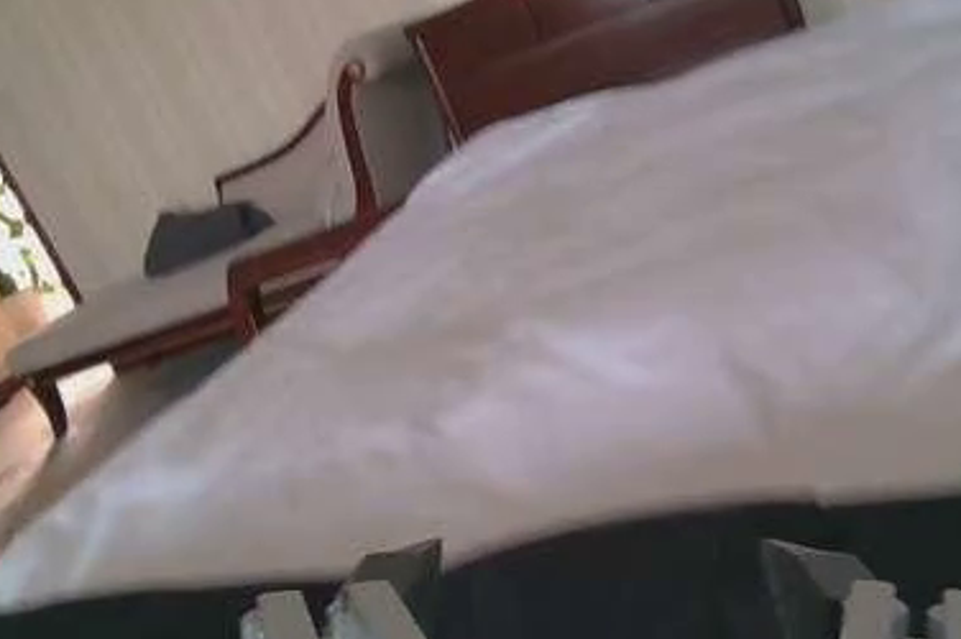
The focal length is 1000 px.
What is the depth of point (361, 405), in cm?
65.9
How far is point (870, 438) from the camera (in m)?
0.44
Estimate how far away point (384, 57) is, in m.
3.02
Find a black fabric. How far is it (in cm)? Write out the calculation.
Pixel: (187, 238)
Opposite edges: (146, 250), (256, 207)
Apparent span = sqrt((256 - 146)**2 + (250 - 207)**2) = 118 px
Real span ~ 44.7 cm
Depth = focal length * real span / apparent span = 1000 * 44.7 / 118 = 378.8 cm
